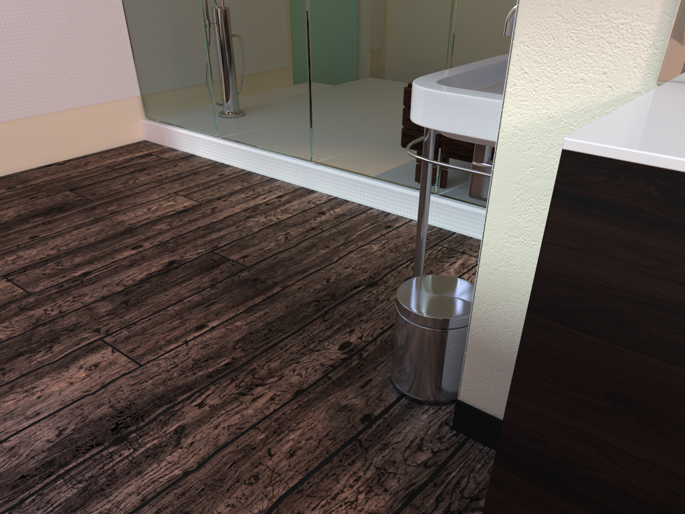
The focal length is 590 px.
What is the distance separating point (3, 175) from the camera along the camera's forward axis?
3065 millimetres

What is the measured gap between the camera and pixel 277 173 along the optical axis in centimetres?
299

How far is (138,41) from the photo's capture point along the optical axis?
3.30 meters

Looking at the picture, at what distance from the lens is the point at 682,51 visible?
0.80 m

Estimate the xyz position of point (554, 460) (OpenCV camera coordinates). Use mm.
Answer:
(284, 241, 795)

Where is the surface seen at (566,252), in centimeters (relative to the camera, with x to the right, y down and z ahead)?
(24, -3, 64)

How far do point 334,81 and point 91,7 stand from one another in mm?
1534

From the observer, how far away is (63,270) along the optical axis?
85.1 inches

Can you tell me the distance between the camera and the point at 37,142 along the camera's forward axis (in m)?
3.14

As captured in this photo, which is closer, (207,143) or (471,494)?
(471,494)

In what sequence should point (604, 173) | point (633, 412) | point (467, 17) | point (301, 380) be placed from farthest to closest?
point (467, 17) > point (301, 380) > point (633, 412) > point (604, 173)

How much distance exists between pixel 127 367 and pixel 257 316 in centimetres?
42

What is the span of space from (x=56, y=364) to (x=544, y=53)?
148 cm

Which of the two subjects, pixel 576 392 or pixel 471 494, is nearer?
pixel 576 392

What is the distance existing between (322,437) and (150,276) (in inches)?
39.9

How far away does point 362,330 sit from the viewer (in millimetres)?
1825

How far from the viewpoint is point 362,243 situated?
2349 mm

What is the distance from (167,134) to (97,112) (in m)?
0.39

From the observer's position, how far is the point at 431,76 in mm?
1392

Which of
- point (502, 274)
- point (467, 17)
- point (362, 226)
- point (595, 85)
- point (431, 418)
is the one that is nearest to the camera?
point (595, 85)

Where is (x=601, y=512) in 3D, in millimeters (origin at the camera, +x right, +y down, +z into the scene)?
(344, 307, 787)

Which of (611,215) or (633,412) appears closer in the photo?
(611,215)

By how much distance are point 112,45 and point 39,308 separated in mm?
1954
